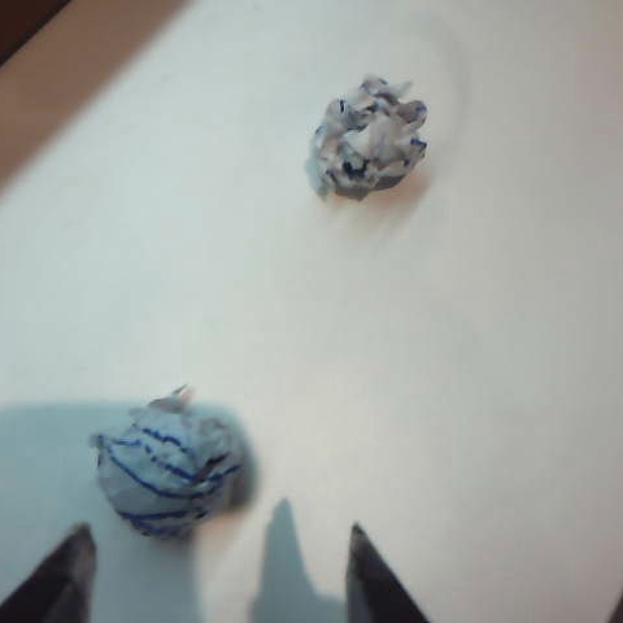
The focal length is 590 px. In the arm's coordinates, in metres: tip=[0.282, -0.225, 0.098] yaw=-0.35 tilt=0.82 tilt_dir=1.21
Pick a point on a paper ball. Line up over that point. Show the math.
Paper ball: pixel (165, 465)
Where the gripper would land: (238, 532)
Gap right in the image ≈ -0.016 m
Gap up in the image ≈ 0.015 m
Image right, in the arm's axes = (cos(yaw), sin(yaw)) = (cos(-0.35), sin(-0.35)) = (0.939, -0.343)
Image up, in the arm's axes = (-sin(yaw), cos(yaw)) = (0.343, 0.939)
Move = gap right × image right + gap up × image up = -0.016 × (0.939, -0.343) + 0.015 × (0.343, 0.939) = (-0.010, 0.020) m
New position = tip + move = (0.282, -0.225) + (-0.010, 0.020) = (0.272, -0.205) m
Distance to move = √((-0.010)² + 0.020²) = 0.022 m
Lined up before moving (within 0.02 m)? 0.022 ≥ 0.02, so no
